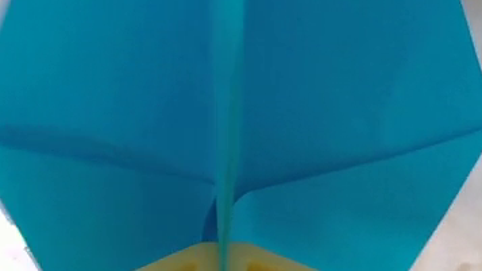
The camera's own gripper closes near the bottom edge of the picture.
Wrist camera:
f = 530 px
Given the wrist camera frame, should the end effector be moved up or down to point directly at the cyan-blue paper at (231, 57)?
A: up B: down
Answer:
A
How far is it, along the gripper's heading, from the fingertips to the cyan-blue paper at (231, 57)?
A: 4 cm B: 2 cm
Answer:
A
